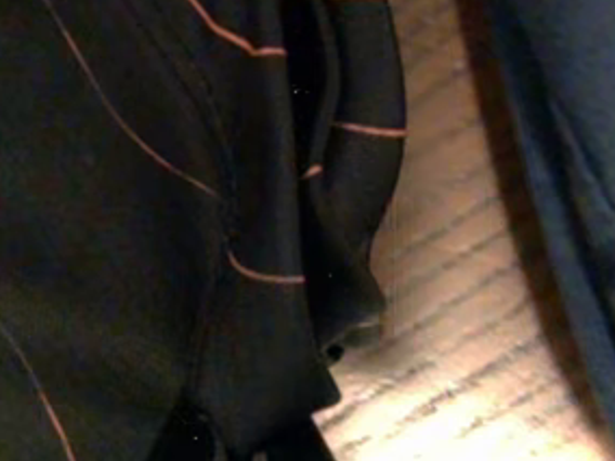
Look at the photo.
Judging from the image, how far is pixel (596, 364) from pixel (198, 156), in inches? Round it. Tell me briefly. Pixel (596, 364) and pixel (198, 156) are 2 inches apart.
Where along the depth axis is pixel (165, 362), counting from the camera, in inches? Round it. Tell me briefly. In this image, the depth of pixel (165, 362) is roughly 4 inches.
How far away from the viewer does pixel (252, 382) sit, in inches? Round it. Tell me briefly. The z-distance from the camera to pixel (252, 382) is 3 inches.
